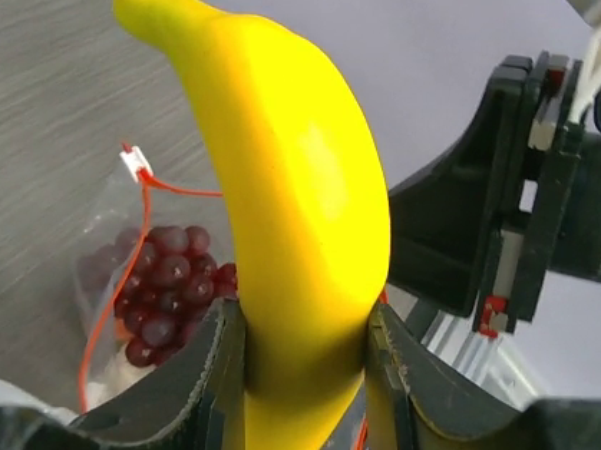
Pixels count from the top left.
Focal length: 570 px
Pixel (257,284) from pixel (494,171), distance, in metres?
0.116 m.
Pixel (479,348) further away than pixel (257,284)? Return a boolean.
True
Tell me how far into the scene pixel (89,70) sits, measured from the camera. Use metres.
0.541 m.
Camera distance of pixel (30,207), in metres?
0.459 m.
